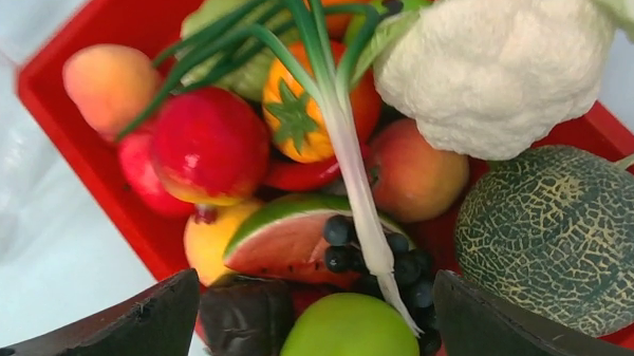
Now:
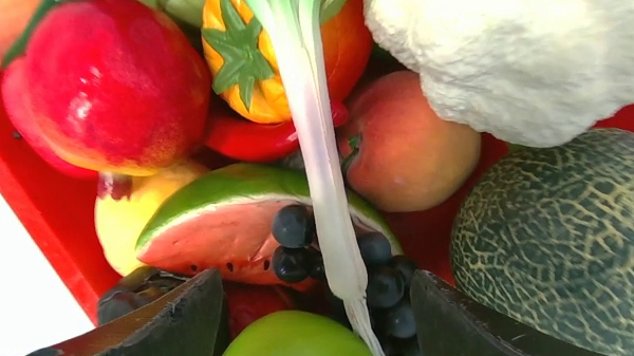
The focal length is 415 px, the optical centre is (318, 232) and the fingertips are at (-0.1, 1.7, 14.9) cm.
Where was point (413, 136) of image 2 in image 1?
[416, 163]
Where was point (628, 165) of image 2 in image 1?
[564, 166]
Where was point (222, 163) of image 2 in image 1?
[278, 195]
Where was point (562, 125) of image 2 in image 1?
[510, 142]
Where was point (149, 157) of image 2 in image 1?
[235, 190]
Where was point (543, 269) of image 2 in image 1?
[515, 242]
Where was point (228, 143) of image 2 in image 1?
[283, 180]
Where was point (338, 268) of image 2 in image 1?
[372, 253]
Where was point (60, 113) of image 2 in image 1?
[179, 164]
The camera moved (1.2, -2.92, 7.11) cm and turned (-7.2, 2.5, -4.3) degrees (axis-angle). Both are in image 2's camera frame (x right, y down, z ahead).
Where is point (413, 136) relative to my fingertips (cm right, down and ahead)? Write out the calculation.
Match in image 1: (416, 163)
Lens distortion: small
Without the rotation = (416, 163) rotated by (7.2, -2.5, 4.3) degrees = (406, 116)
Shift in y = 116 − 136 = -20 px
Pixels from centre = 116 − 232 = -116 px
Depth = (focal length × move down − pixels from centre × move ahead) / shift = (415 × (-2.92) − (-116) × 7.11) / (-20) = (-1211.8 − (-824.76)) / (-20) = -387.04 / (-20) = 19.4 cm
Right of the camera = (x − centre x) × depth / focal length = (413 − 318) × 19.4 / 415 = 4.4 cm
Down from the camera = (y − centre y) × depth / focal length = (136 − 232) × 19.4 / 415 = -4.5 cm
Offset = (right, down, depth) − fingertips = (4.4, -4.5, 19.4) − (-0.1, 1.7, 14.9) = (4.5, -6.2, 4.5) cm
Between the fingers? no
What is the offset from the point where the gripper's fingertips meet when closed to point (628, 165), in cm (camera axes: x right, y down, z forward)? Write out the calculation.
Match in image 1: (564, 166)
Lens distortion: small
Without the rotation = (564, 166) rotated by (7.2, -2.5, 4.3) degrees = (552, 132)
Shift in x = 552 − 628 = -76 px
Pixels from centre = 552 − 318 = 234 px
Depth = (focal length × move right − pixels from centre × move ahead) / shift = (415 × 1.2 − 234 × 7.11) / (-76) = (498 − 1663.74) / (-76) = -1165.74 / (-76) = 15.3 cm
Right of the camera ≈ 11.6 cm
Down from the camera ≈ -2.5 cm
Offset = (right, down, depth) − fingertips = (11.6, -2.5, 15.3) − (-0.1, 1.7, 14.9) = (11.7, -4.2, 0.4) cm
Between the fingers? no
